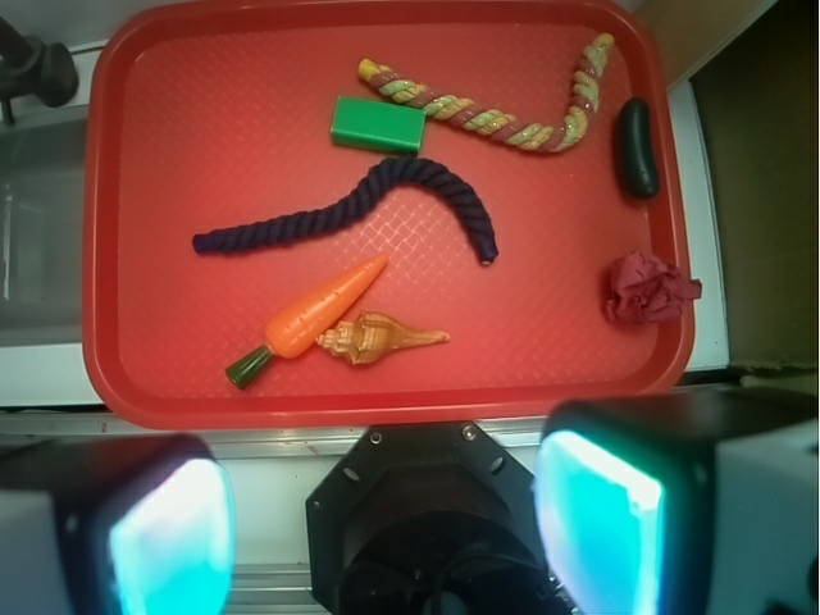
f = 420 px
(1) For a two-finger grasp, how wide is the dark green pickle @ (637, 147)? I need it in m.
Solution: 0.02 metres
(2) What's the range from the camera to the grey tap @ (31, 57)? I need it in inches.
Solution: 10 inches
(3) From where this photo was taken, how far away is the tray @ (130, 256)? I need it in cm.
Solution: 29 centimetres
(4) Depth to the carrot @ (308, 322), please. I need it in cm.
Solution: 27 centimetres
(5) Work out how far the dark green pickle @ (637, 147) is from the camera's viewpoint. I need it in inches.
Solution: 11 inches
